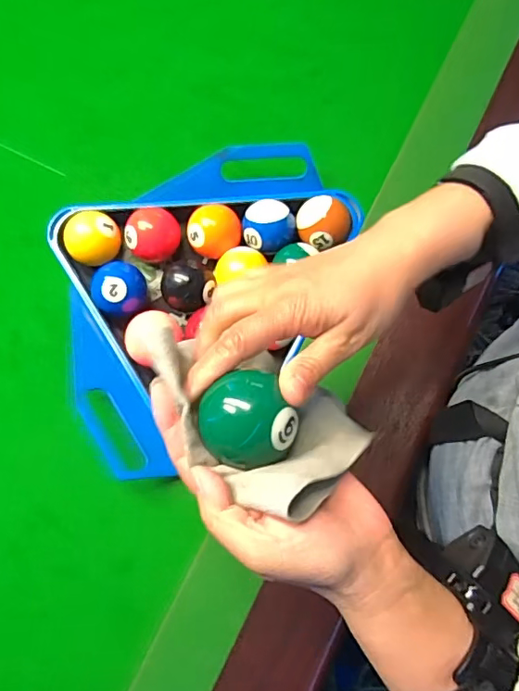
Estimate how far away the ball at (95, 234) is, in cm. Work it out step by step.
Opposite edges: (62, 238), (122, 238)
Physical size ~ 6.3 cm
Size in the image = 122 - 62 = 60 px
Focal length ~ 520 px
Depth = focal length * physical size / size in the image = 520 * 6.3 / 60 = 54.6 cm
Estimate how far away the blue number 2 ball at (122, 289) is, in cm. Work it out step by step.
Opposite edges: (89, 289), (147, 289)
Physical size ~ 5.9 cm
Size in the image = 147 - 89 = 58 px
Depth = focal length * physical size / size in the image = 520 * 5.9 / 58 = 52.9 cm
